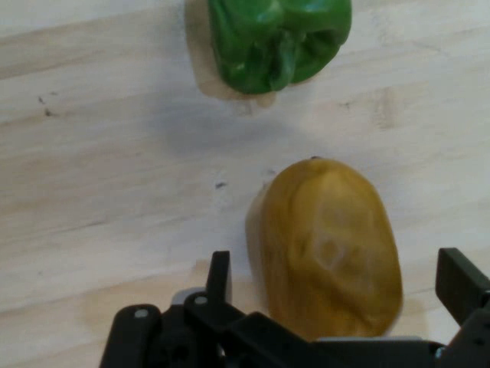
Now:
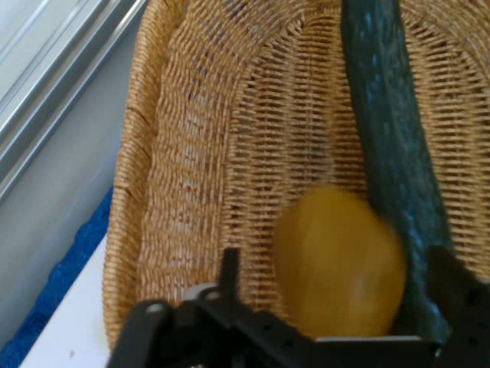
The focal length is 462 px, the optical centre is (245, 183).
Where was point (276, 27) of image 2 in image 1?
out of view
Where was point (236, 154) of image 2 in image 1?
out of view
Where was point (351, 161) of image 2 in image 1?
out of view
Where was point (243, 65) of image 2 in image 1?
out of view
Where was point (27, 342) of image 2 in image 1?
out of view
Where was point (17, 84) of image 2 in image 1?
out of view
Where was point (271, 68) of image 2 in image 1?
out of view
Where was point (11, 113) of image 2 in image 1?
out of view
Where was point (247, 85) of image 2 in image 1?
out of view
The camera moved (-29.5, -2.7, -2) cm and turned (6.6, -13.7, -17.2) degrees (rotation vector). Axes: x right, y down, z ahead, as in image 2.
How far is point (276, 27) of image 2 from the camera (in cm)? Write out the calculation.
Same point in image 1: out of view, so can't triangulate
Depth: about 31.5 cm
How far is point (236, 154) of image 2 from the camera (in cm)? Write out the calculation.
Same point in image 1: out of view, so can't triangulate
Depth: about 29.3 cm
